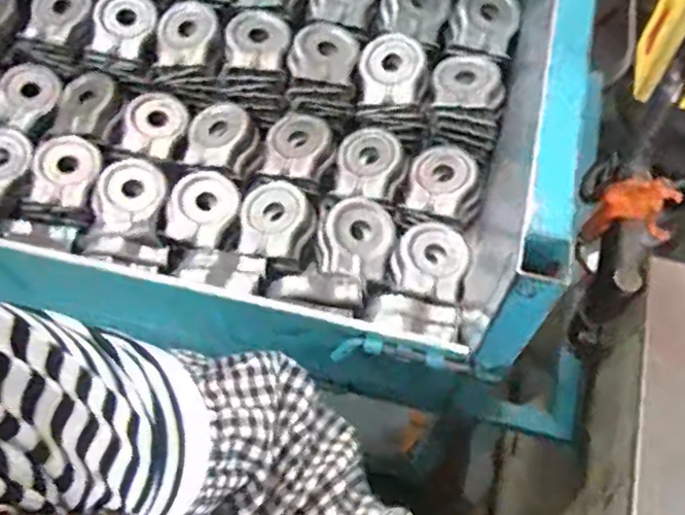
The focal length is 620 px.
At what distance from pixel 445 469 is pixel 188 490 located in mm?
1022

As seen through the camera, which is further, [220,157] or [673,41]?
[220,157]

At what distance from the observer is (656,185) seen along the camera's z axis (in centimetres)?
58.9

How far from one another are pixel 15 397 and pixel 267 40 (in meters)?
0.839

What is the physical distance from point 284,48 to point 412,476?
0.832 meters

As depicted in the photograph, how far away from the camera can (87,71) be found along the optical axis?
38.81 inches

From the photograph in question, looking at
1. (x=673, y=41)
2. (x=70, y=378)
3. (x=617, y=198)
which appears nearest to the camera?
(x=70, y=378)

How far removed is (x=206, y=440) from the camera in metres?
0.298

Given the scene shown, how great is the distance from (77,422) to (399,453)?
1.117m

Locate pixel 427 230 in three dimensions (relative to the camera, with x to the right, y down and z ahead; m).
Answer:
(0.117, -0.038, 0.856)

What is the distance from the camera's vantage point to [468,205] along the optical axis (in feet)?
2.964

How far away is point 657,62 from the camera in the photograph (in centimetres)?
49.5

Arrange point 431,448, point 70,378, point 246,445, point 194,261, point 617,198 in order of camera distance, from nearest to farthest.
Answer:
1. point 70,378
2. point 246,445
3. point 617,198
4. point 194,261
5. point 431,448

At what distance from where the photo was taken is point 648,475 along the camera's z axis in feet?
1.731

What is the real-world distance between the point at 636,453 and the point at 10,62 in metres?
1.036

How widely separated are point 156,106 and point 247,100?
0.140 meters

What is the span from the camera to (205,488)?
0.975 ft

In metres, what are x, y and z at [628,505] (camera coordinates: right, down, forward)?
(0.243, 0.210, 0.528)

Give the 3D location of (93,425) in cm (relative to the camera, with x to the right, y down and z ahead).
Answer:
(-9.0, 6.1, 22.5)

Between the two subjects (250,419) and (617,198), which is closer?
(250,419)

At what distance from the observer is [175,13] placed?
3.175 feet

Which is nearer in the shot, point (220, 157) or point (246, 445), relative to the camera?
point (246, 445)

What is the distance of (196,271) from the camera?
0.807m
